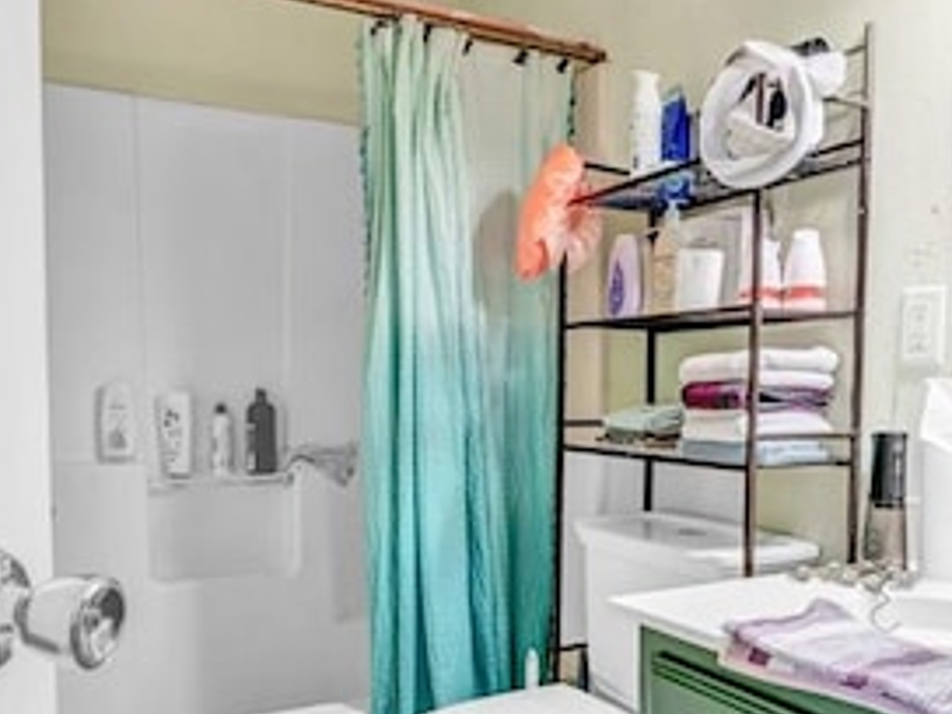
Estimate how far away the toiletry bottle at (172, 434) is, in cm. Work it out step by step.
Edges: (173, 390), (176, 479)
True size ~ 24.2 cm
Size in the image = sqrt((176 - 173)**2 + (479 - 390)**2) = 89 px
Focal length ~ 900 px
Depth = focal length * true size / size in the image = 900 * 24.2 / 89 = 244.7 cm
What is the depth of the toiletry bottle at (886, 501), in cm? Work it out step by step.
Edges: (886, 430), (886, 571)
True size ~ 20.4 cm
Size in the image = 571 - 430 = 141 px
Depth = focal length * true size / size in the image = 900 * 20.4 / 141 = 130.2 cm
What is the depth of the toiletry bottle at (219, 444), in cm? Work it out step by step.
Edges: (220, 400), (220, 477)
True size ~ 21.3 cm
Size in the image = 477 - 400 = 77 px
Depth = focal length * true size / size in the image = 900 * 21.3 / 77 = 249.0 cm
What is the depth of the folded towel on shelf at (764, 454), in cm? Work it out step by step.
Edges: (680, 452), (831, 452)
True size ~ 24.3 cm
Size in the image = 831 - 680 = 151 px
Depth = focal length * true size / size in the image = 900 * 24.3 / 151 = 144.8 cm
